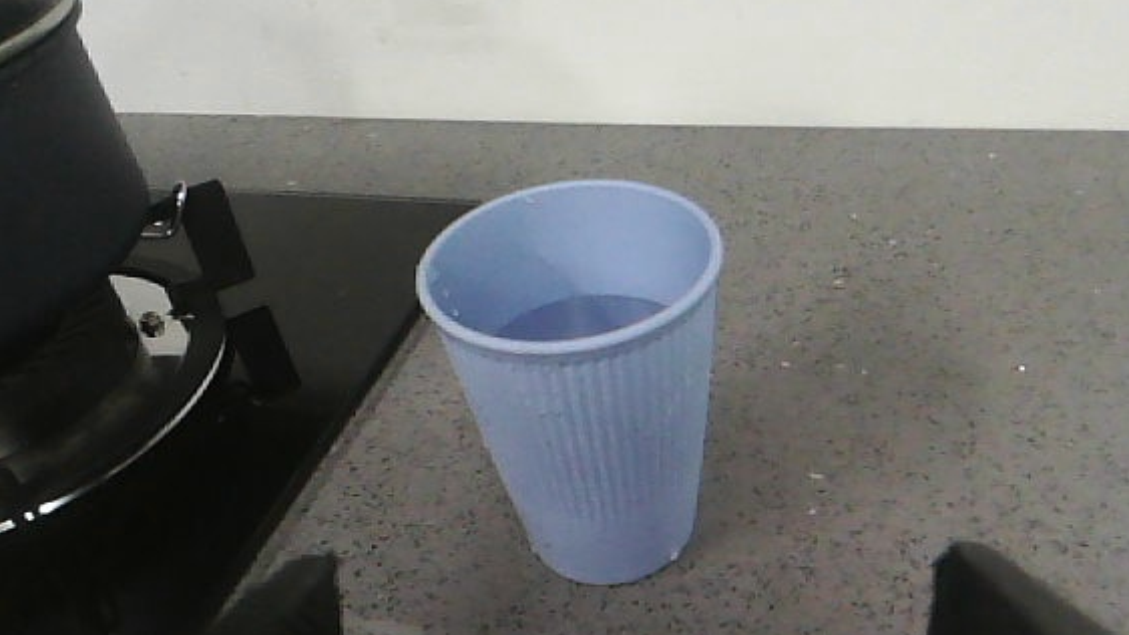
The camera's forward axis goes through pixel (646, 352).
Query: Camera-frame coordinates of the light blue ribbed cup (x right, y down, z forward), in m?
Result: (-0.032, -0.021, 0.305)
